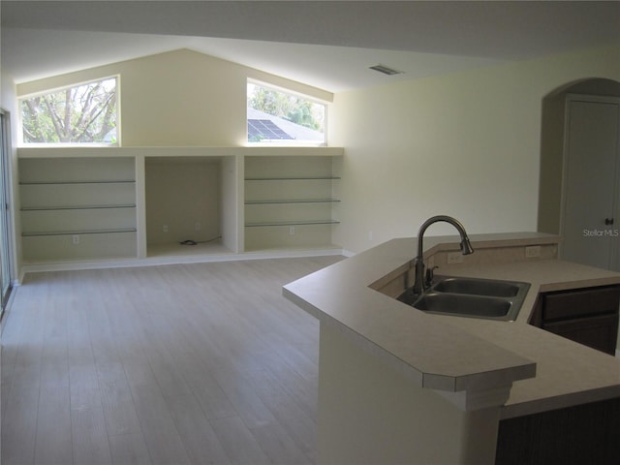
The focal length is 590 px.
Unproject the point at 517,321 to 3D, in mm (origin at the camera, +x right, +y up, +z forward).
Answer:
(811, -346, 2322)

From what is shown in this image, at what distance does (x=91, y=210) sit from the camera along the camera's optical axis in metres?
8.11

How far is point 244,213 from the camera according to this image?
877cm

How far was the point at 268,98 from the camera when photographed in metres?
8.84

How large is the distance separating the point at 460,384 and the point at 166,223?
7.94m

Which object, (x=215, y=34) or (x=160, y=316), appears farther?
(x=160, y=316)

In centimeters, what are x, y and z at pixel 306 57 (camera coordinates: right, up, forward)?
(-4, 207, 702)

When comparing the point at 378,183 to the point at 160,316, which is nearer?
the point at 160,316

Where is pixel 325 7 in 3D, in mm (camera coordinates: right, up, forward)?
(94, 1327, 3504)

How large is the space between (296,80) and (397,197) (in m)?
2.52

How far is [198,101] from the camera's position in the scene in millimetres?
8414

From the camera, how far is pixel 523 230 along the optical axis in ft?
17.7

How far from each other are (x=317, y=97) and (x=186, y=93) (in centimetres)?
193

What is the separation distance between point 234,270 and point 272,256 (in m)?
1.03

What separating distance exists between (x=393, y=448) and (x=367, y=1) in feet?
8.41

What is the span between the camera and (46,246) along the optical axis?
7938 mm

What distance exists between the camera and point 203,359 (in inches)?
171

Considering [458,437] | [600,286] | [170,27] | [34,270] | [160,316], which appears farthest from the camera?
[34,270]

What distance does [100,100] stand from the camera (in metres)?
7.95

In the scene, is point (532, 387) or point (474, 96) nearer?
point (532, 387)

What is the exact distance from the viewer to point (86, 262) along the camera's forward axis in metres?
7.71

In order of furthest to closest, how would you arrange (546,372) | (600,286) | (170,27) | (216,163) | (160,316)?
(216,163) → (160,316) → (170,27) → (600,286) → (546,372)

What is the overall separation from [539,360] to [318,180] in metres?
7.53
